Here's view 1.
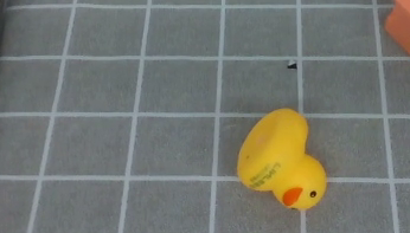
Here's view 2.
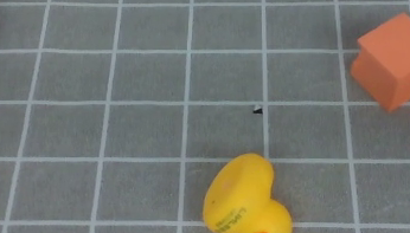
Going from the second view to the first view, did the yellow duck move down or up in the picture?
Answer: up
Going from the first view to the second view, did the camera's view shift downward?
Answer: no
